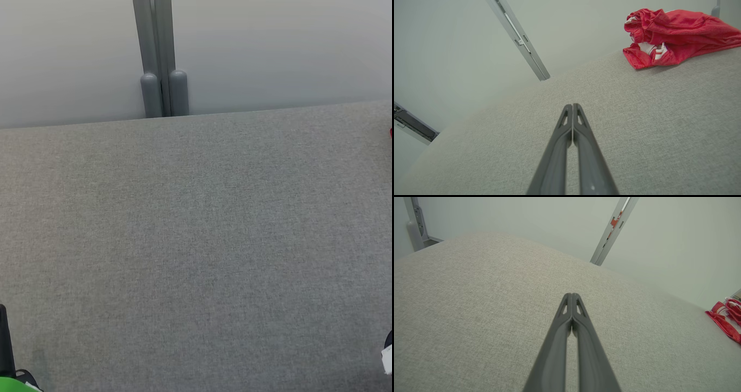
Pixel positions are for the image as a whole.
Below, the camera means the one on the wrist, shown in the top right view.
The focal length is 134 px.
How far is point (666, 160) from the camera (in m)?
0.147
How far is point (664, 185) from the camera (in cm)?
13.3
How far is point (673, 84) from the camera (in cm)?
21.5
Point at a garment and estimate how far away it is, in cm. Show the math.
Location: (678, 35)
Edge pixels: (681, 9), (681, 61)
Size in pixels = 61 - 9 = 52 px
Actual size ≈ 9.7 cm
Depth = focal length · actual size / size in pixels = 134 · 9.7 / 52 = 25.0 cm
